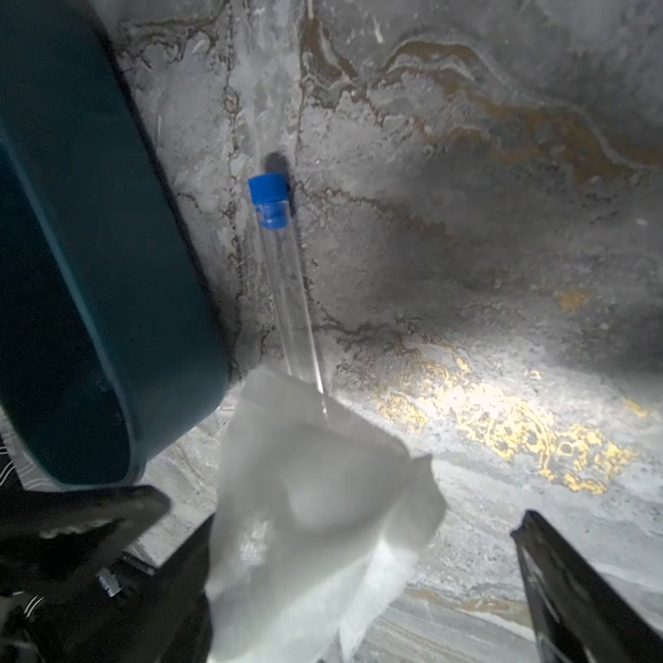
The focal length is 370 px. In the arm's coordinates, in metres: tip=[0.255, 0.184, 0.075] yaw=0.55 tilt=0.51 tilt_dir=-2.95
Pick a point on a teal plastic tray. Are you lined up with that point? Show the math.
Teal plastic tray: pixel (15, 155)
Spot straight below the gripper: (457, 411)
Offset right in the picture ≈ -0.158 m
Offset up in the picture ≈ 0.093 m
Picture right, in the arm's axes = (cos(yaw), sin(yaw)) = (cos(0.55), sin(0.55)) = (0.853, 0.523)
Picture up, in the arm's axes = (-sin(yaw), cos(yaw)) = (-0.523, 0.853)
Move = offset right · picture right + offset up · picture up = -0.158 · (0.853, 0.523) + 0.093 · (-0.523, 0.853) = (-0.183, -0.003) m
Target = tip + move = (0.255, 0.184) + (-0.183, -0.003) = (0.072, 0.181) m
Length of the move = √((-0.183)² + (-0.003)²) = 0.183 m
Lined up (within 0.02 m)? 0.183 ≥ 0.02, so no
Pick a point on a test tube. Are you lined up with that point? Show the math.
Test tube: pixel (269, 191)
Spot straight below the gripper: (457, 411)
Offset right in the picture ≈ -0.081 m
Offset up in the picture ≈ 0.081 m
Picture right, in the arm's axes = (cos(yaw), sin(yaw)) = (cos(0.55), sin(0.55)) = (0.853, 0.523)
Picture up, in the arm's axes = (-sin(yaw), cos(yaw)) = (-0.523, 0.853)
Move = offset right · picture right + offset up · picture up = -0.081 · (0.853, 0.523) + 0.081 · (-0.523, 0.853) = (-0.111, 0.027) m
Target = tip + move = (0.255, 0.184) + (-0.111, 0.027) = (0.144, 0.211) m
Length of the move = √((-0.111)² + 0.027²) = 0.114 m
Lined up (within 0.02 m)? 0.114 ≥ 0.02, so no
